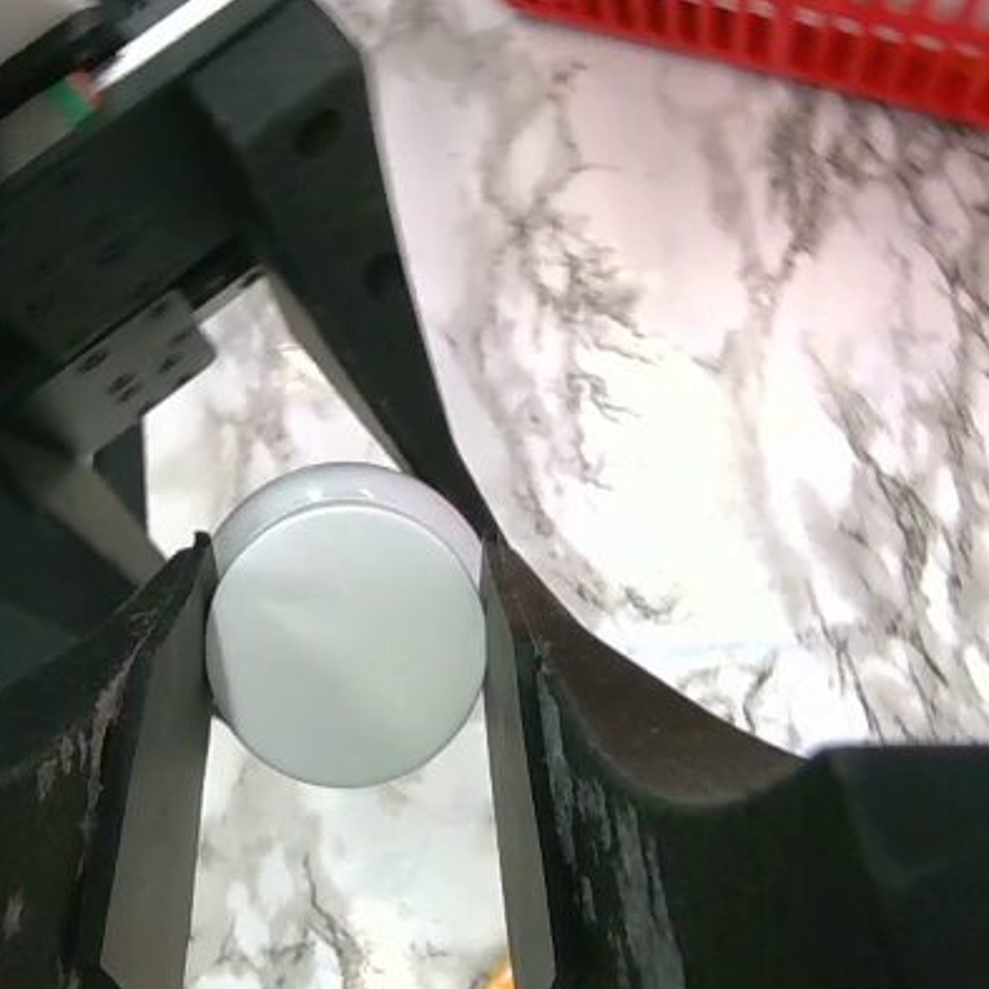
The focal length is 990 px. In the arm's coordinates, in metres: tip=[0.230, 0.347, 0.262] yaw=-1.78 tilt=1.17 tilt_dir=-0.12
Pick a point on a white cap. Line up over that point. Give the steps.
White cap: at (345, 616)
Spot straight below the gripper: (353, 569)
Offset right in the image ≈ 0.003 m
Offset up in the image ≈ -0.009 m
Image right, in the arm's axes = (cos(yaw), sin(yaw)) = (cos(-1.78), sin(-1.78)) = (-0.208, -0.978)
Image up, in the arm's axes = (-sin(yaw), cos(yaw)) = (0.978, -0.208)
Move = offset right × image right + offset up × image up = 0.003 × (-0.208, -0.978) + (-0.009) × (0.978, -0.208) = (-0.009, -0.001) m
Goal = tip + move = (0.230, 0.347) + (-0.009, -0.001) = (0.221, 0.346) m
Length of the move = √((-0.009)² + (-0.001)²) = 0.009 m
Lined up already (within 0.02 m)? 0.009 < 0.02, so yes
